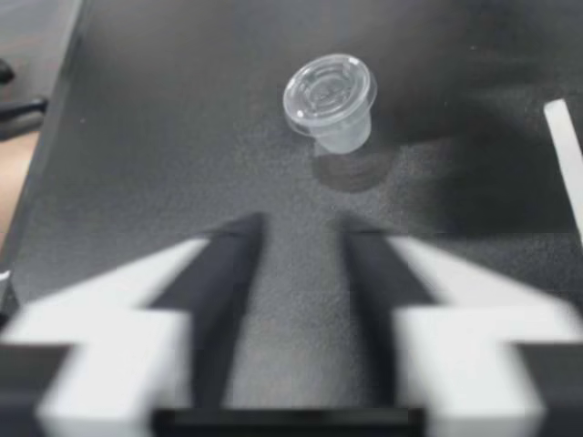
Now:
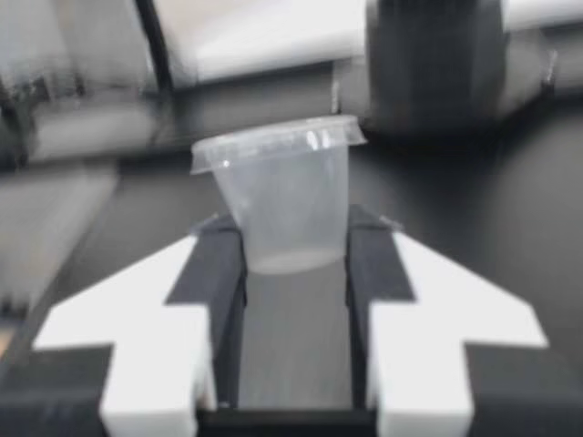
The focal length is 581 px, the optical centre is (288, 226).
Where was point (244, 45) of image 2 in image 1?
out of view
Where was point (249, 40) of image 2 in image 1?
out of view
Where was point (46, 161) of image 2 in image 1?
out of view
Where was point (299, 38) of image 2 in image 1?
out of view
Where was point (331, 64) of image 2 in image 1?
out of view
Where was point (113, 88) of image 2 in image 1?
out of view
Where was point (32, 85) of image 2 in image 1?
out of view
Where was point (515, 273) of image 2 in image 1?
out of view
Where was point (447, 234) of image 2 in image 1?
out of view
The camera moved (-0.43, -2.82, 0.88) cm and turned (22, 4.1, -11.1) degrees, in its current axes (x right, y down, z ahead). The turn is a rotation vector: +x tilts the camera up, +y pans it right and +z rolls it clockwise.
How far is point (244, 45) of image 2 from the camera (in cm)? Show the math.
In image 1: out of view, so can't triangulate
Estimated depth: about 78.8 cm
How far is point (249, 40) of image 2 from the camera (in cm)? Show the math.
In image 1: out of view, so can't triangulate
Estimated depth: about 79.8 cm
